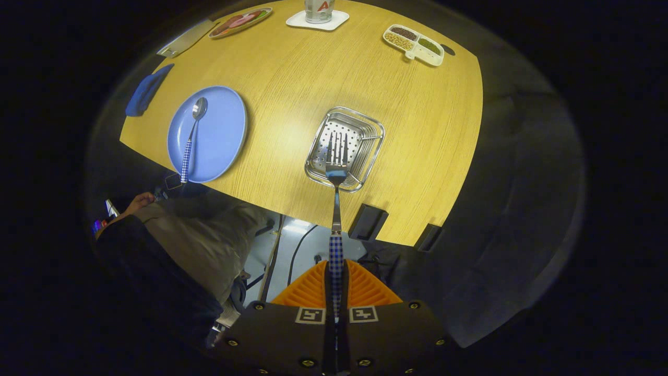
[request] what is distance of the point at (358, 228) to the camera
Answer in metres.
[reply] ~0.314 metres
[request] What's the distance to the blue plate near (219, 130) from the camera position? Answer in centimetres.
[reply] ~23.6 centimetres
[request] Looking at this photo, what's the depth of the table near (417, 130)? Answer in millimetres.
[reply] ~274 millimetres
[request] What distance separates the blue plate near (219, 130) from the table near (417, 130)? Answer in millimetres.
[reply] ~366 millimetres
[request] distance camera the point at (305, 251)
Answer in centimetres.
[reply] ~117.7 centimetres
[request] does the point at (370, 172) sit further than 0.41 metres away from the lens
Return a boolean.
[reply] false
